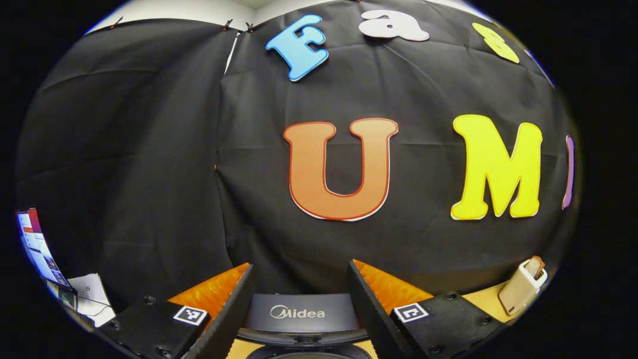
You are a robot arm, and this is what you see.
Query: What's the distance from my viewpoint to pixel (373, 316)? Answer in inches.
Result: About 3.0 inches.
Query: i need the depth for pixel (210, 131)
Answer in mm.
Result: The depth is 604 millimeters.
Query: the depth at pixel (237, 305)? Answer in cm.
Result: It's roughly 8.4 centimeters from the lens.
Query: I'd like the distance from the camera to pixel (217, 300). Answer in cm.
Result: 7.8 centimeters, roughly.
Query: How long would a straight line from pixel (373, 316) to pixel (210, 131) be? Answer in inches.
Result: Roughly 29.4 inches.
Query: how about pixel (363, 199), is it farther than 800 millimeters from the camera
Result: Nope
